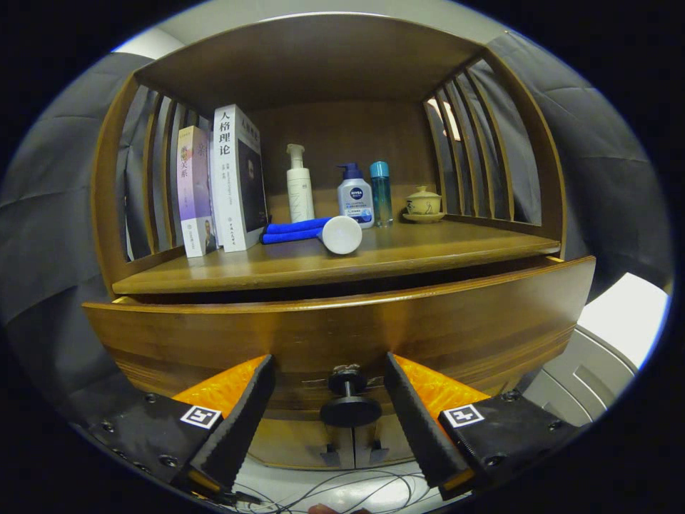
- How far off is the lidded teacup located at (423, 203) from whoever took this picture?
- around 43.0 cm
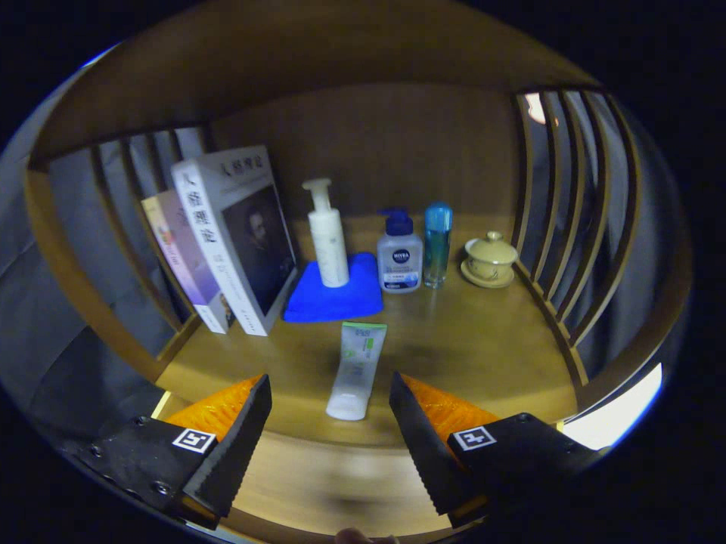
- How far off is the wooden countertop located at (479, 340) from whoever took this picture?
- around 27.6 cm
